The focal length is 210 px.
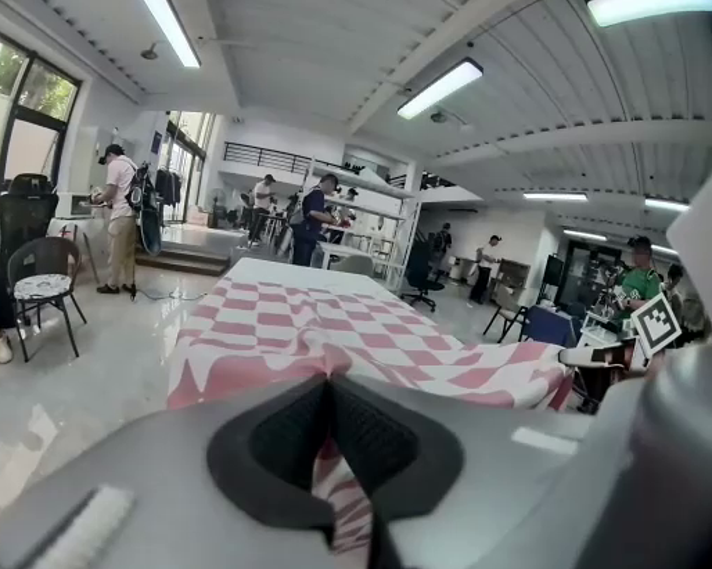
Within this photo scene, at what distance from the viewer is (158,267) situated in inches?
90.10

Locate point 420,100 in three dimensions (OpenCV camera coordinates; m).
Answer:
(0.737, -1.894, 1.712)

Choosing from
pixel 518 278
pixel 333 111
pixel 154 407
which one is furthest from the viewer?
pixel 518 278

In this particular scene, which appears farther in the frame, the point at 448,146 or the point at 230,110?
the point at 448,146

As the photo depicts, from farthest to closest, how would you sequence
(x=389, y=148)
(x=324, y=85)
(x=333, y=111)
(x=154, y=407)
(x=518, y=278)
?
(x=518, y=278), (x=389, y=148), (x=333, y=111), (x=324, y=85), (x=154, y=407)

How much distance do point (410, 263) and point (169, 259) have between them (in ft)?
13.39

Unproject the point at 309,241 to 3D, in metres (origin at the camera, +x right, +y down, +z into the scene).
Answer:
(-0.552, -0.517, 2.418)

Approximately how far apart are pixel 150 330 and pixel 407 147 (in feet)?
15.44

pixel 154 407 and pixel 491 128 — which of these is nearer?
pixel 154 407

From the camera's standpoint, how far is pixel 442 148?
3.38m

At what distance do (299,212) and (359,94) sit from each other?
1.90 metres

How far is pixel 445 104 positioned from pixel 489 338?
332.8 cm

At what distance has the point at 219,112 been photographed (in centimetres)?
231.9

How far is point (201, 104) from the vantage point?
2.10 meters

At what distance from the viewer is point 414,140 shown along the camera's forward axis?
3330mm

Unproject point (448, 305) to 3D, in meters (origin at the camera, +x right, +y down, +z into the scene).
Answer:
(1.946, 0.447, 4.314)

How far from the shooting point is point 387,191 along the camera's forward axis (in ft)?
11.72

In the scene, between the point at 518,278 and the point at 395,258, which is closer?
the point at 395,258

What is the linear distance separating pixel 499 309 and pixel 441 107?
2927mm

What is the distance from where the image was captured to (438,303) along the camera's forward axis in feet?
13.84

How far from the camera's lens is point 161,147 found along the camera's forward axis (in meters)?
2.76

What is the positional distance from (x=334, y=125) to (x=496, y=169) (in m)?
3.24

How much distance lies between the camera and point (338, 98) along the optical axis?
7.881ft
